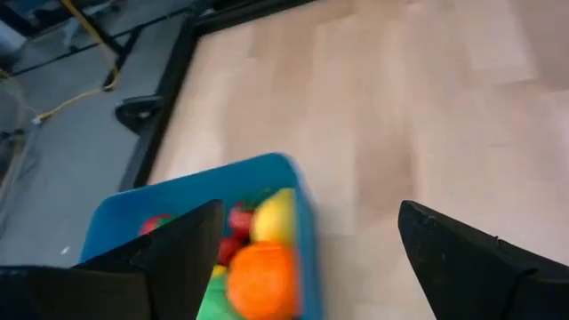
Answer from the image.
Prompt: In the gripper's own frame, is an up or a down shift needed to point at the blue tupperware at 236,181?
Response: Move down.

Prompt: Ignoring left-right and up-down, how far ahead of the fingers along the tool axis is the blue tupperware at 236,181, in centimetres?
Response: 10.7 centimetres or so.

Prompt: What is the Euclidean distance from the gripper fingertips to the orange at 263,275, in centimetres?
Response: About 7.9 centimetres from the orange at 263,275.

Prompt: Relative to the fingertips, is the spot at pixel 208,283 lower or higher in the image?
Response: In the image, the spot at pixel 208,283 appears lower than the fingertips.

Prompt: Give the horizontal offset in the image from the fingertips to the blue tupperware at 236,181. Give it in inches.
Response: I'd say 2.0 inches left.

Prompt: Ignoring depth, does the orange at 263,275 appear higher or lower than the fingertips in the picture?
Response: The orange at 263,275 is lower in the picture.

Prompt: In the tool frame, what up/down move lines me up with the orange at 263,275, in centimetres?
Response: It's 6.4 centimetres down.

